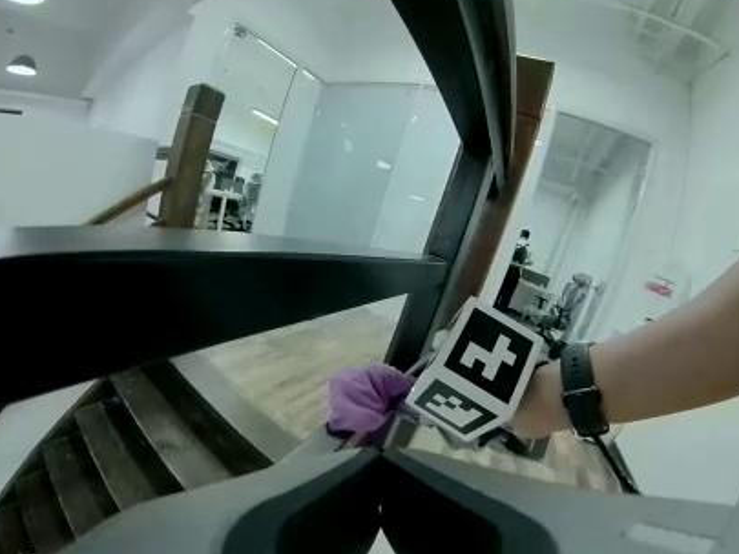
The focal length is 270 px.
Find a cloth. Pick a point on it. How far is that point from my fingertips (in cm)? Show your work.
Where the fingertips would meet: at (392, 441), depth ≈ 11.0 cm
Cloth: at (365, 398), depth ≈ 32.2 cm
Forward = object depth - fingertip depth = 32.2 - 11.0 = 21.2 cm
Right of the fingertips ≈ -1.7 cm
Down from the fingertips ≈ 4.7 cm
Distance = √(forward² + right² + down²) = √(21.2² + (-1.7)² + 4.7²) = 21.8 cm
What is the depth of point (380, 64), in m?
2.266
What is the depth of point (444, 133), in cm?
217.0
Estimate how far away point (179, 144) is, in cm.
101.0
